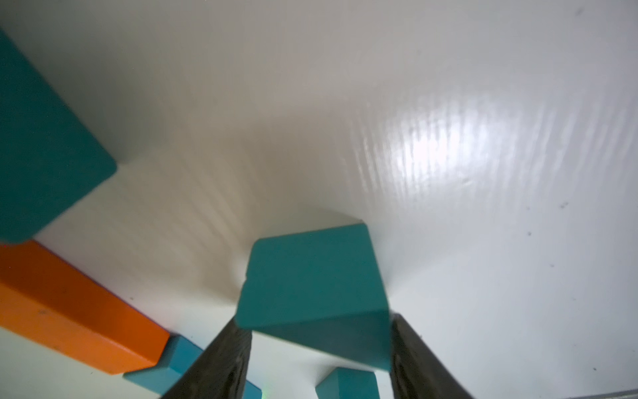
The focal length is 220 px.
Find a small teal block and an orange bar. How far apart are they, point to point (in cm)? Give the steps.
Small teal block: at (346, 383), depth ≈ 14.2 cm
Orange bar: at (56, 308), depth ≈ 7.9 cm
Gap in the image plane ≈ 13.3 cm
Depth gap = 14.2 − 7.9 = 6.3 cm
Straight-line distance = √(gap in the image plane² + depth gap²) = √(13.3² + 6.3²) = 14.7 cm
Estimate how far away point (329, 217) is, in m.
0.08
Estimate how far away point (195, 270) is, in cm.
8.9
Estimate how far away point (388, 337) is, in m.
0.07
